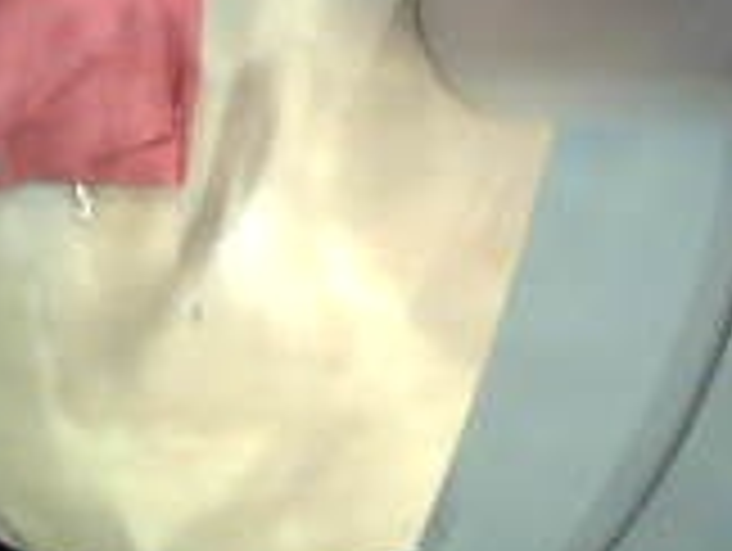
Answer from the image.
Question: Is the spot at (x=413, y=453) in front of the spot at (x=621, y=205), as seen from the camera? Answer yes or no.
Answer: yes

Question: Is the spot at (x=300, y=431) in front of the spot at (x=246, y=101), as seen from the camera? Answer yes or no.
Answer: no

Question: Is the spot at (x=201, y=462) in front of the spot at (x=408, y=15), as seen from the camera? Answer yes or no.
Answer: no

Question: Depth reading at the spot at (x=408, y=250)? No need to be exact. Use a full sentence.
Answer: The spot at (x=408, y=250) is at a depth of 254 mm.

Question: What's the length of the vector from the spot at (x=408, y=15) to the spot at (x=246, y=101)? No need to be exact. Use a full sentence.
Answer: As the crow flies, the spot at (x=408, y=15) to the spot at (x=246, y=101) is 123 mm.

